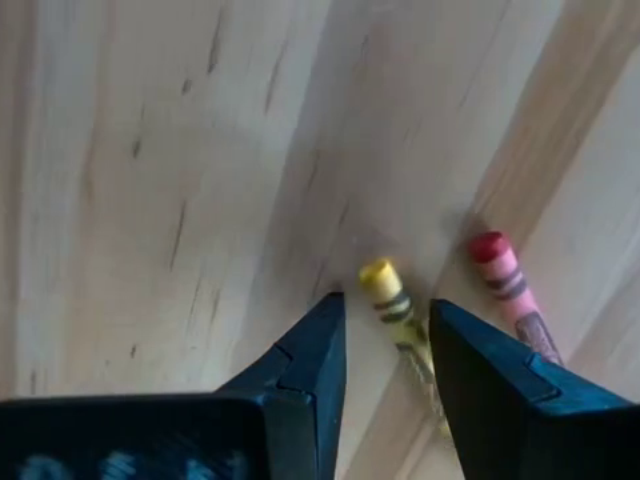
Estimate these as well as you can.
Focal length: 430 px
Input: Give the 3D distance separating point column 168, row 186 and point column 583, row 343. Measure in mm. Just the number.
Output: 117
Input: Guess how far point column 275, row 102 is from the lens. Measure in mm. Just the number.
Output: 98
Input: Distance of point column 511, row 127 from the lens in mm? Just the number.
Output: 94
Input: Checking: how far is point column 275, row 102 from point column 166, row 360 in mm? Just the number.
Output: 79
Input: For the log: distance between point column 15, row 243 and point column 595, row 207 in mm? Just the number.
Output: 146
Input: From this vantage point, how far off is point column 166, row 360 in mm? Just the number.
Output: 128
